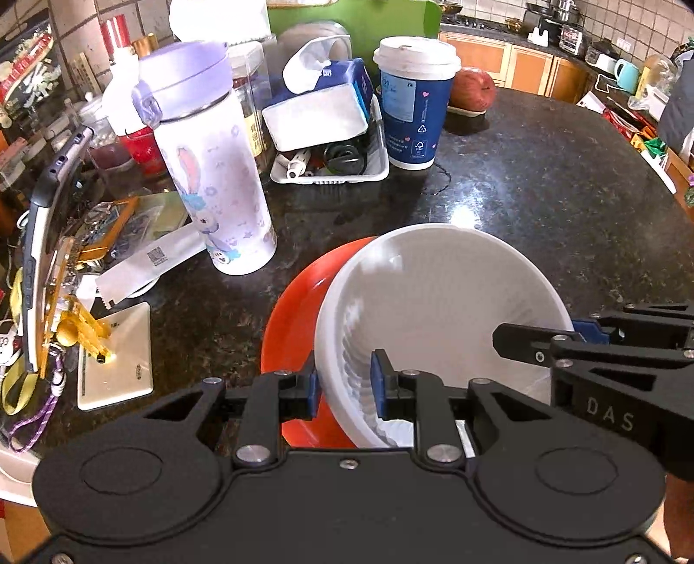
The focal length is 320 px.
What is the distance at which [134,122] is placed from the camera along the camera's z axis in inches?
12.04

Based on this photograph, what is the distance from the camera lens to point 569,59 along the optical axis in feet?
5.598

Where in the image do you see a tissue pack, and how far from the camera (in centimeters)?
(321,100), 29.2 centimeters

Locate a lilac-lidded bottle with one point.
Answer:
[208,165]

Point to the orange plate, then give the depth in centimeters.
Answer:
[299, 304], 23.9 centimeters

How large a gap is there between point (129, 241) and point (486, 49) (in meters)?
2.749

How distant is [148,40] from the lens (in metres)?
0.297

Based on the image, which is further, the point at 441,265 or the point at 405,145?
the point at 405,145

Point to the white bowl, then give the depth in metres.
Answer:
[438, 321], 0.172 metres

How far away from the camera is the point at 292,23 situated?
1.533 ft

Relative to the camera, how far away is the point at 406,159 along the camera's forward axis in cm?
36.1

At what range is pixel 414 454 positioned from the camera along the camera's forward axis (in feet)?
0.198

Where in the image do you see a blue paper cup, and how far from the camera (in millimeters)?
(414,104), 295 millimeters

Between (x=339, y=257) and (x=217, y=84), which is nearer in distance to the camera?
(x=217, y=84)

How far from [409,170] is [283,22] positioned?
42.2cm

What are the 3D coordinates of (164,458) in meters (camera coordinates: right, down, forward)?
(-0.038, 0.037, 0.051)

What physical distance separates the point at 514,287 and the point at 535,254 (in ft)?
0.557

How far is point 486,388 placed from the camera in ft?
0.287

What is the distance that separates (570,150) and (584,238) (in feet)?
0.749

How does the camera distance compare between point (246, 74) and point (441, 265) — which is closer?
point (441, 265)

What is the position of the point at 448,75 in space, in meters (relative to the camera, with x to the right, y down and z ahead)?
(0.099, -0.209, 0.271)

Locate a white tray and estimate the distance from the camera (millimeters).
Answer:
[330,169], 334 millimeters

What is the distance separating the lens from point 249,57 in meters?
0.256
